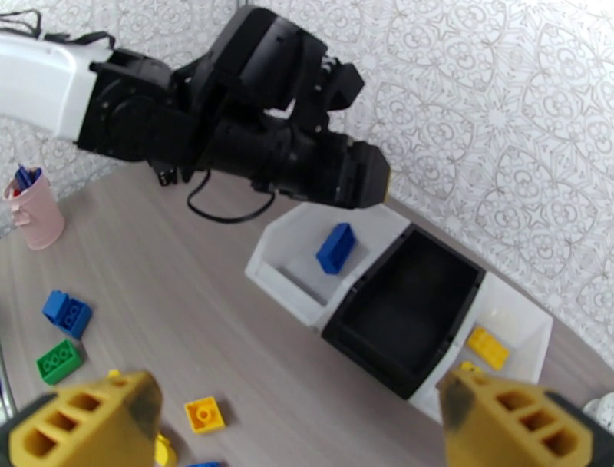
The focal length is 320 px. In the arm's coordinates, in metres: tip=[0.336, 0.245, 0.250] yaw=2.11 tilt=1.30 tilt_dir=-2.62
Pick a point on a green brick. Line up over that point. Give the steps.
Green brick: pixel (62, 359)
Where the gripper would land: (291, 463)
Error right in the image: about -0.283 m
Error up in the image: about 0.068 m
Image right, in the arm's axes = (cos(yaw), sin(yaw)) = (cos(2.11), sin(2.11)) = (-0.513, 0.858)
Image up, in the arm's axes = (-sin(yaw), cos(yaw)) = (-0.858, -0.513)
Move = error right * image right + error up * image up = -0.283 * (-0.513, 0.858) + 0.068 * (-0.858, -0.513) = (0.087, -0.278) m
Target = tip + move = (0.336, 0.245) + (0.087, -0.278) = (0.423, -0.033) m
Distance to move = sqrt(0.087^2 + (-0.278)^2) = 0.291 m
Lined up before the move (within 0.02 m)? 0.291 >= 0.02, so no
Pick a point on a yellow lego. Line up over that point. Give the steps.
Yellow lego: pixel (206, 418)
Where the gripper would land: (291, 463)
Error right in the image: about -0.088 m
Error up in the image: about 0.041 m
Image right, in the arm's axes = (cos(yaw), sin(yaw)) = (cos(2.11), sin(2.11)) = (-0.513, 0.858)
Image up, in the arm's axes = (-sin(yaw), cos(yaw)) = (-0.858, -0.513)
Move = error right * image right + error up * image up = -0.088 * (-0.513, 0.858) + 0.041 * (-0.858, -0.513) = (0.010, -0.097) m
Target = tip + move = (0.336, 0.245) + (0.010, -0.097) = (0.346, 0.148) m
Distance to move = sqrt(0.010^2 + (-0.097)^2) = 0.098 m
Lined up before the move (within 0.02 m)? 0.098 >= 0.02, so no
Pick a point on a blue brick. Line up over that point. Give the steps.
Blue brick: pixel (335, 250)
Where the gripper would land: (291, 463)
Error right in the image: about 0.052 m
Error up in the image: about 0.265 m
Image right, in the arm's axes = (cos(yaw), sin(yaw)) = (cos(2.11), sin(2.11)) = (-0.513, 0.858)
Image up, in the arm's axes = (-sin(yaw), cos(yaw)) = (-0.858, -0.513)
Move = error right * image right + error up * image up = 0.052 * (-0.513, 0.858) + 0.265 * (-0.858, -0.513) = (-0.254, -0.091) m
Target = tip + move = (0.336, 0.245) + (-0.254, -0.091) = (0.082, 0.154) m
Distance to move = sqrt((-0.254)^2 + (-0.091)^2) = 0.270 m
Lined up before the move (within 0.02 m)? 0.270 >= 0.02, so no
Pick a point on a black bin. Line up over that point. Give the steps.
Black bin: pixel (397, 322)
Where the gripper would land: (291, 463)
Error right in the image: about 0.131 m
Error up in the image: about 0.172 m
Image right, in the arm's axes = (cos(yaw), sin(yaw)) = (cos(2.11), sin(2.11)) = (-0.513, 0.858)
Image up, in the arm's axes = (-sin(yaw), cos(yaw)) = (-0.858, -0.513)
Move = error right * image right + error up * image up = 0.131 * (-0.513, 0.858) + 0.172 * (-0.858, -0.513) = (-0.215, 0.024) m
Target = tip + move = (0.336, 0.245) + (-0.215, 0.024) = (0.121, 0.269) m
Distance to move = sqrt((-0.215)^2 + 0.024^2) = 0.216 m
Lined up before the move (within 0.02 m)? 0.216 >= 0.02, so no
